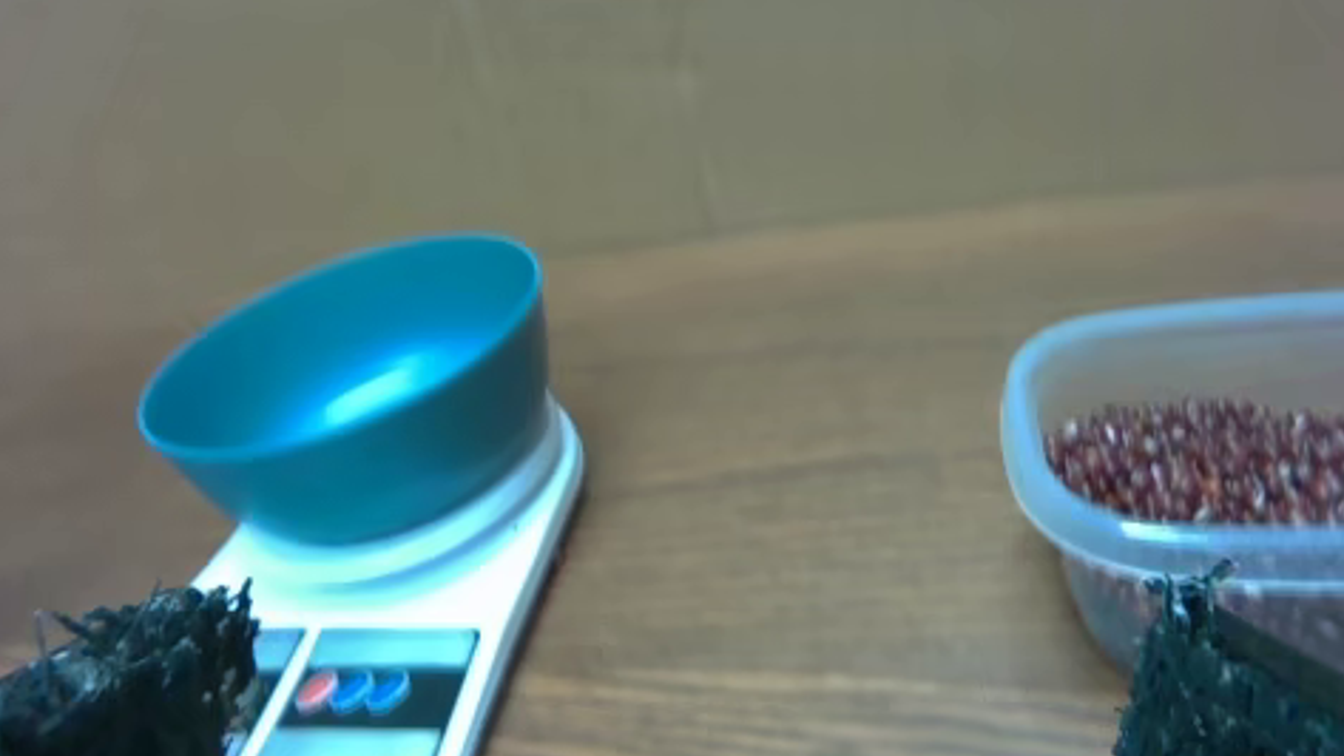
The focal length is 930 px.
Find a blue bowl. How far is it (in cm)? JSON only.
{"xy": [319, 359], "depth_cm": 44.3}
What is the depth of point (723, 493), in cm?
40.0
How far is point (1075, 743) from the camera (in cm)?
26.6
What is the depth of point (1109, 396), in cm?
32.7
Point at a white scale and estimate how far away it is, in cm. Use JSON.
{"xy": [396, 615], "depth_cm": 34.1}
